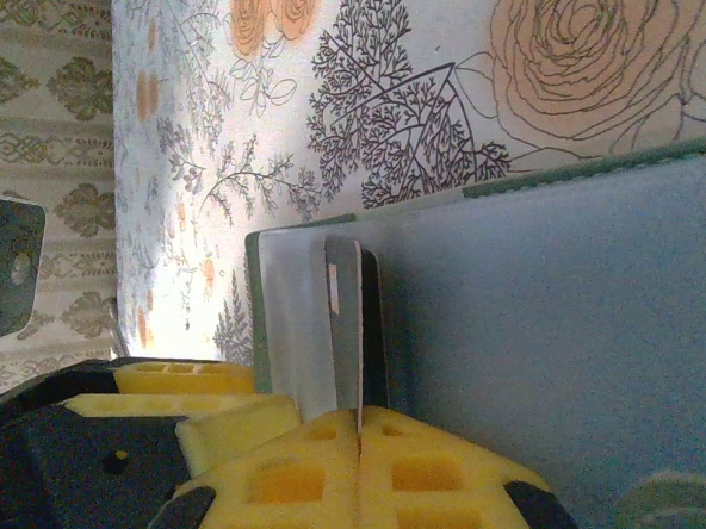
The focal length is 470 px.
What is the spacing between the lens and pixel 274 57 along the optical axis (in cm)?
16.7

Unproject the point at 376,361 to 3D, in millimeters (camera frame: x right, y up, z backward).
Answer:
(6, -23, -113)

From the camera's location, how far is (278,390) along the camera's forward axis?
161 mm

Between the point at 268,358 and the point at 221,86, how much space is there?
0.424ft

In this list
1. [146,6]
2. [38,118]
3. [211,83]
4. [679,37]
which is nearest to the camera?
[679,37]

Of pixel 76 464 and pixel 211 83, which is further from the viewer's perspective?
pixel 211 83

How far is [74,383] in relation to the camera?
0.161 meters

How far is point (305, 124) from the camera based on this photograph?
15.2 cm

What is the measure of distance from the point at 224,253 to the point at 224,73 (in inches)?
3.28

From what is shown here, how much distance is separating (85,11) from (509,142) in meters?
0.573

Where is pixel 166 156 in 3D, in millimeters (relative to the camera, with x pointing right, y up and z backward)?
(-124, 72, -306)

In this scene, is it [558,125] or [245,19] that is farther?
[245,19]

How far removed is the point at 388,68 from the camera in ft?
0.380

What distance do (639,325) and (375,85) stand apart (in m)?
0.086

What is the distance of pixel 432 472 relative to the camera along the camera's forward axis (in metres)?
0.072

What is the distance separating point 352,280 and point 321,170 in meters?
0.052

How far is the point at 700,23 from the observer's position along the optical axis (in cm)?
6.2

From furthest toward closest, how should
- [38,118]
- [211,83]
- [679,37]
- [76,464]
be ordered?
[38,118], [211,83], [76,464], [679,37]

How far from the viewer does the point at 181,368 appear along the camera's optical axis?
0.176 m

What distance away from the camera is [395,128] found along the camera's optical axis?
11.6cm

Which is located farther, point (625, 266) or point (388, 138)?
point (388, 138)

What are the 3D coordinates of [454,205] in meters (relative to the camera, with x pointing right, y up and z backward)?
(0.020, 0.012, -0.093)

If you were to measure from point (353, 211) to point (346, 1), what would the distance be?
0.059 m
